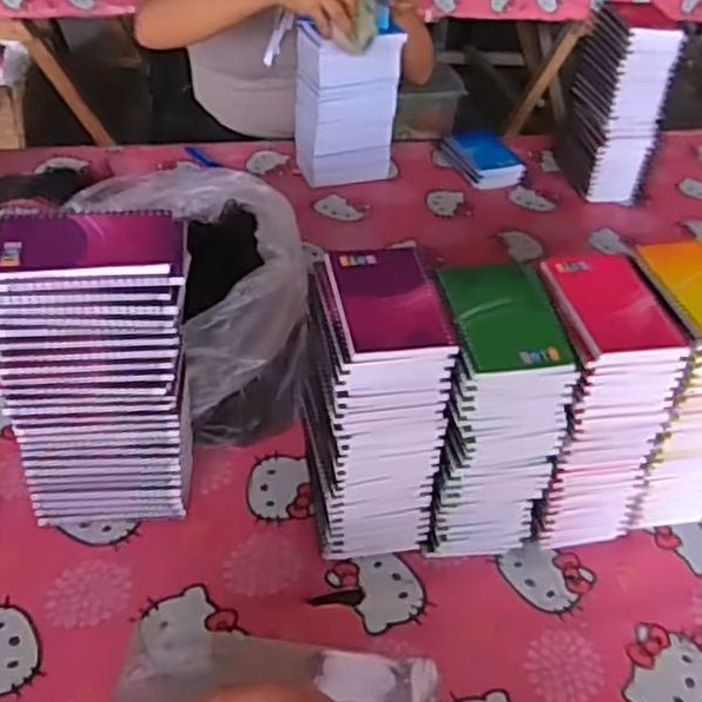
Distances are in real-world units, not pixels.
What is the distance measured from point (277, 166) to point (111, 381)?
74.2 centimetres

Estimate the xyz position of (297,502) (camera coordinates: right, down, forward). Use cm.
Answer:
(-5.1, 14.8, 80.0)

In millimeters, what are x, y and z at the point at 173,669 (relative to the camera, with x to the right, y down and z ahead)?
(-143, 258, 678)

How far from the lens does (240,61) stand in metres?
1.361

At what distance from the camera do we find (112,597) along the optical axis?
0.719 metres

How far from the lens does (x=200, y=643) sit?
69.2 centimetres

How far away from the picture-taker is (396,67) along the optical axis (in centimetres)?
116.4

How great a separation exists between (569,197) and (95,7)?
1.445 meters

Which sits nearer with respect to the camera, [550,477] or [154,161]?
[550,477]

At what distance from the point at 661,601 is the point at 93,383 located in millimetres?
544

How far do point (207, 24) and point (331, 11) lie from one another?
7.08 inches

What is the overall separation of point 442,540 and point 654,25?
0.872m

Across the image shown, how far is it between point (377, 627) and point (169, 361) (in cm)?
29.3

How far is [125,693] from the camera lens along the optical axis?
661 millimetres

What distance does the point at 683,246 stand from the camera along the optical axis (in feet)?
2.382

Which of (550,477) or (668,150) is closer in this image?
(550,477)

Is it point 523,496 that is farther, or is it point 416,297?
point 523,496

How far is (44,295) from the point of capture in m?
0.597

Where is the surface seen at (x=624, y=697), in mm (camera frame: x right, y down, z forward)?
(230, 289, 670)

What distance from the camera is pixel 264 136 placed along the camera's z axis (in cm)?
141.4

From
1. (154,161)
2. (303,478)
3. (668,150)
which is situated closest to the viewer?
(303,478)

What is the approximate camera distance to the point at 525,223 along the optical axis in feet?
4.119

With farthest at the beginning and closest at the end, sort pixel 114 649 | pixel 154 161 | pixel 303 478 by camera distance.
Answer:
pixel 154 161, pixel 303 478, pixel 114 649
